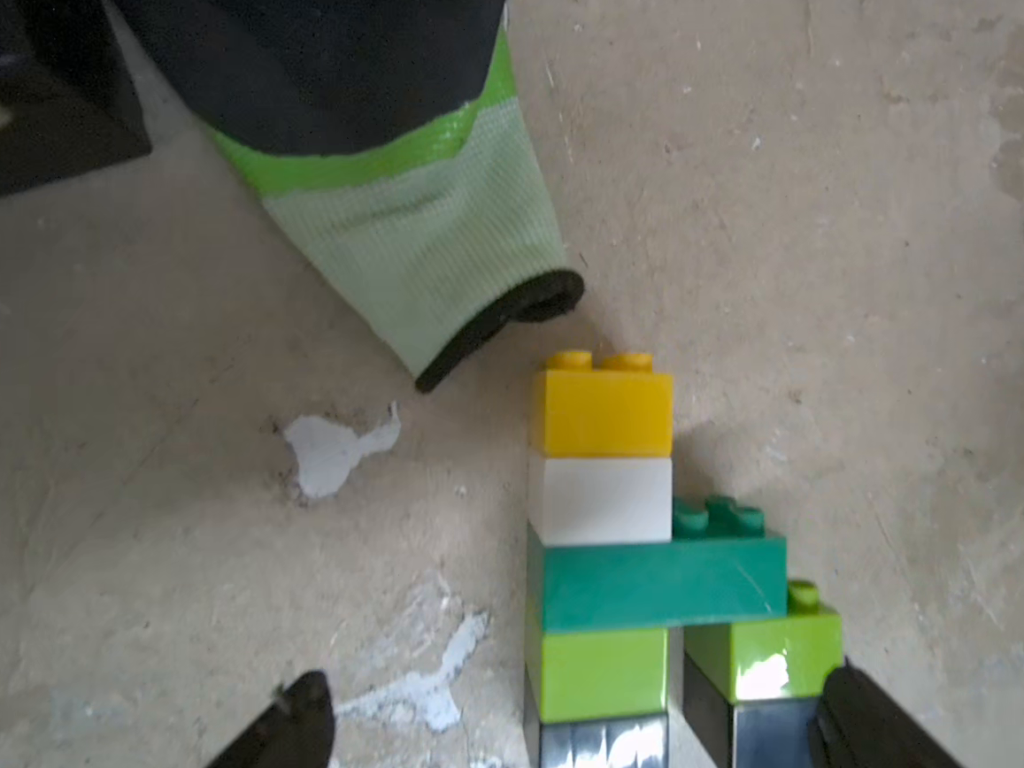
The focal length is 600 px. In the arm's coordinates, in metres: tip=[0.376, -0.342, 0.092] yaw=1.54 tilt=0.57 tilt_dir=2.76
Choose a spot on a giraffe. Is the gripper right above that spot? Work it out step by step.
Giraffe: at (656, 584)
Where the gripper would land: (547, 611)
Gap right in the image ~ 0.026 m
Gap up in the image ~ 0.005 m
Image right, in the arm's axes = (cos(yaw), sin(yaw)) = (cos(1.54), sin(1.54)) = (0.031, 1.000)
Image up, in the arm's axes = (-sin(yaw), cos(yaw)) = (-1.000, 0.031)
Move = gap right * image right + gap up * image up = 0.026 * (0.031, 1.000) + 0.005 * (-1.000, 0.031) = (-0.004, 0.026) m
Goal = tip + move = (0.376, -0.342) + (-0.004, 0.026) = (0.372, -0.316) m
Length of the move = sqrt((-0.004)**2 + 0.026**2) = 0.026 m
Lined up (within 0.02 m)? 0.026 >= 0.02, so no
